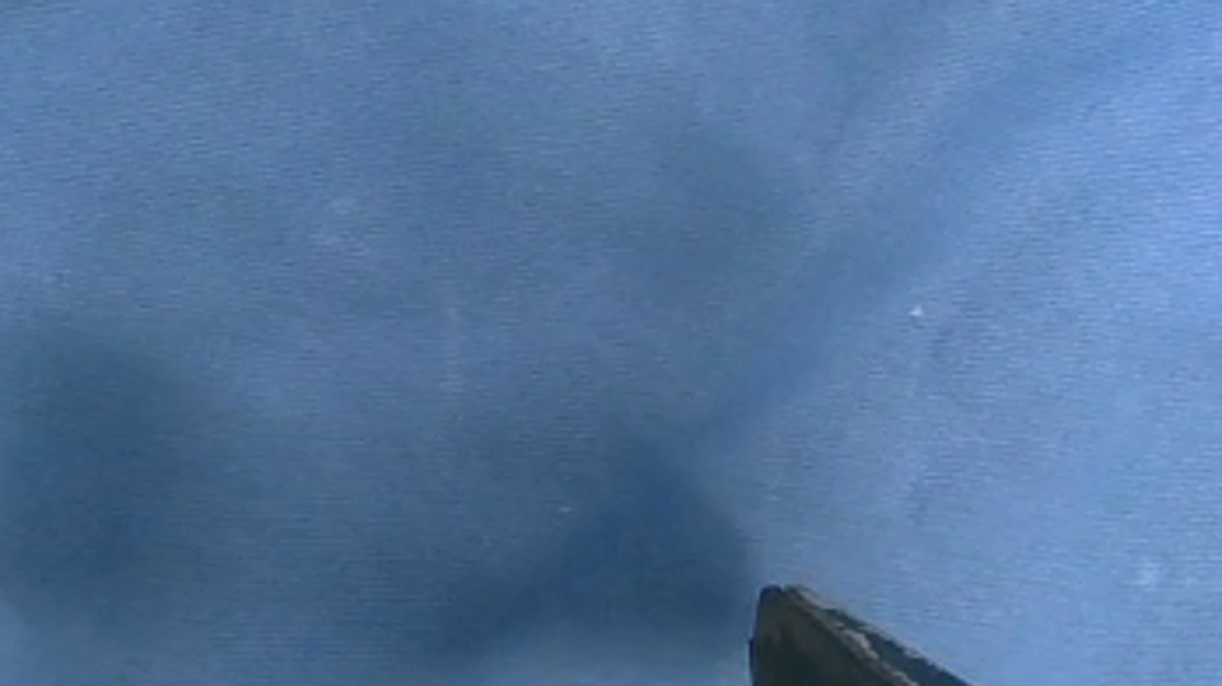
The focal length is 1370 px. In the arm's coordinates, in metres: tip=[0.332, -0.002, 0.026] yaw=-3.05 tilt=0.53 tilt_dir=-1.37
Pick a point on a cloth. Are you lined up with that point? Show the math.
Cloth: pixel (379, 127)
Spot straight below the gripper: (361, 582)
Error right in the image ≈ 0.002 m
Error up in the image ≈ 0.052 m
Image right, in the arm's axes = (cos(yaw), sin(yaw)) = (cos(-3.05), sin(-3.05)) = (-0.996, -0.091)
Image up, in the arm's axes = (-sin(yaw), cos(yaw)) = (0.091, -0.996)
Move = error right · image right + error up · image up = 0.002 · (-0.996, -0.091) + 0.052 · (0.091, -0.996) = (0.003, -0.052) m
Target = tip + move = (0.332, -0.002) + (0.003, -0.052) = (0.335, -0.054) m
Distance to move = √(0.003² + (-0.052)²) = 0.052 m
Lined up (within 0.02 m)? 0.052 ≥ 0.02, so no
